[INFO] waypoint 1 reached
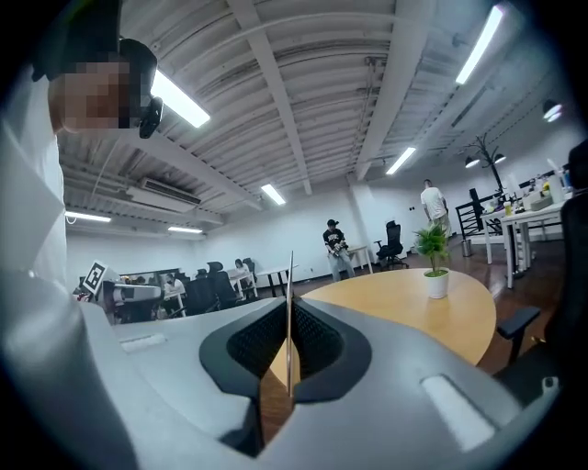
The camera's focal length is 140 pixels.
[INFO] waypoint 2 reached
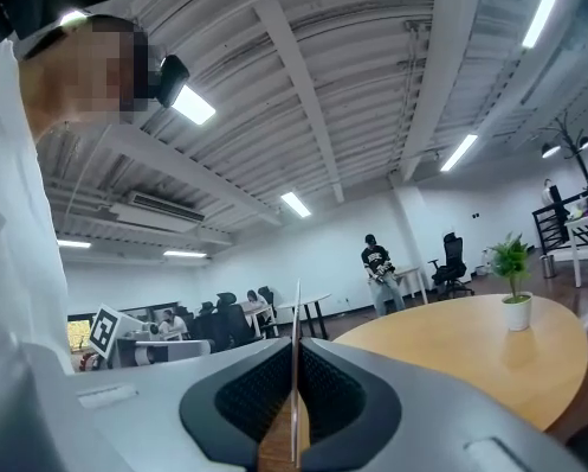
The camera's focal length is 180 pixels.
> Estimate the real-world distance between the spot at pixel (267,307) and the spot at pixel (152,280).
about 3.59 m
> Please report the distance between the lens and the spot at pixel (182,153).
about 2.09 m
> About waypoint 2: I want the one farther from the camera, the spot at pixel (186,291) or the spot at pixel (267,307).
the spot at pixel (186,291)
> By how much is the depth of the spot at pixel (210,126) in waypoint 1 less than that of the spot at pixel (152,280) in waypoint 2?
2.77 m
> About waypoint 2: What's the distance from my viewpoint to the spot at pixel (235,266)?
about 5.22 m
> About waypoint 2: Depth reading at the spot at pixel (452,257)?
about 2.63 m
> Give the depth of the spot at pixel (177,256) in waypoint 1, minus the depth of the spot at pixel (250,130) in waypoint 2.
2.39 m
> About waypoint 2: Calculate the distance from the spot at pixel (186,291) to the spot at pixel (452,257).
about 7.19 m
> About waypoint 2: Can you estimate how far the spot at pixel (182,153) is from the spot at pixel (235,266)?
about 3.73 m
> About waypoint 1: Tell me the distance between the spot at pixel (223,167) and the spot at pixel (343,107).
about 2.50 m
